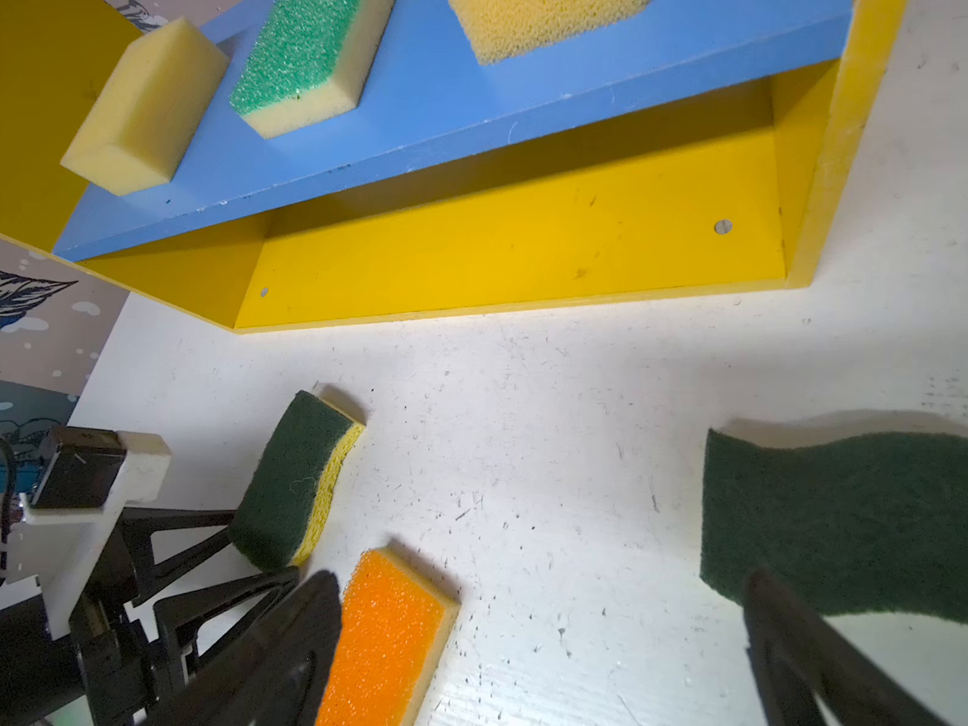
In this shot, the vertical image direction of the orange-topped sponge at (396, 611) with respect to the green-topped sponge at (311, 56) is down.
Measured against the orange-topped sponge at (396, 611), the wavy dark-green-on-yellow sponge at (880, 520) falls to the right in the image.
As seen in the photo, from the gripper the green-topped sponge at (311, 56) is off to the left.
Considering only the image's vertical axis, the way the green-topped sponge at (311, 56) lies from the wavy dark-green-on-yellow sponge at (880, 520) is up.
